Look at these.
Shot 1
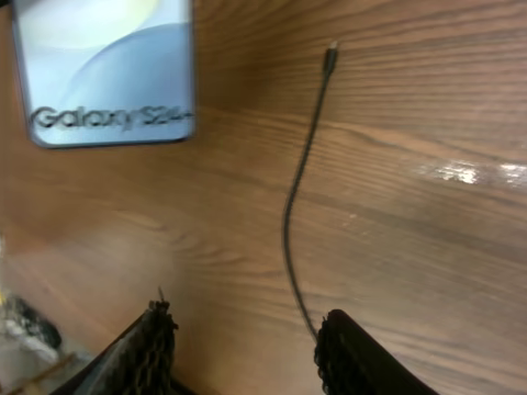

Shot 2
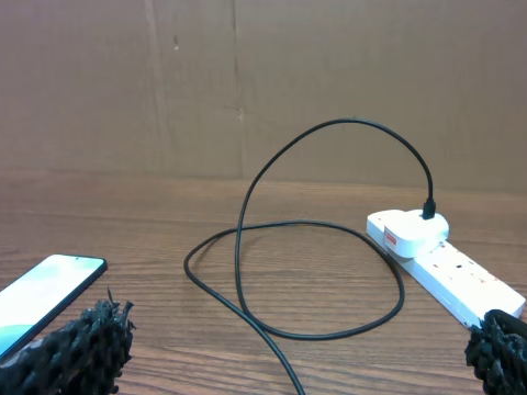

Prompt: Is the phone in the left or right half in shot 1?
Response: left

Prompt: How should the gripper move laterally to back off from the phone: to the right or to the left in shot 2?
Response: right

